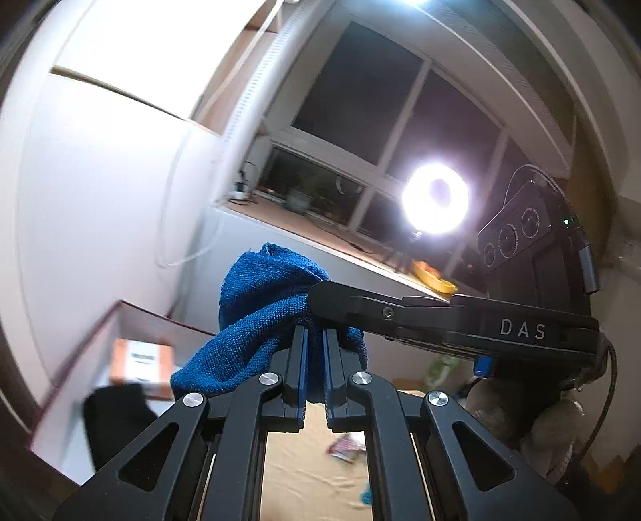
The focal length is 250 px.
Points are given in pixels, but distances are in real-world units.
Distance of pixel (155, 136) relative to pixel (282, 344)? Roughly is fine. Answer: 35 cm
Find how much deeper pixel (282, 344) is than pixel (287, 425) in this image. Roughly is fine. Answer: 5 cm
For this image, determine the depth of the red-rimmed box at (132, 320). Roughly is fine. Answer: 32 cm
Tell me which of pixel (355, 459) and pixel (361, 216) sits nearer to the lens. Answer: pixel (355, 459)
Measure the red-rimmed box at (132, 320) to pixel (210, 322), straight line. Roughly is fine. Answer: 49 cm
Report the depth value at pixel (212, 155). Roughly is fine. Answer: 53 cm
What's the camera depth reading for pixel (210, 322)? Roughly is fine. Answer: 79 cm
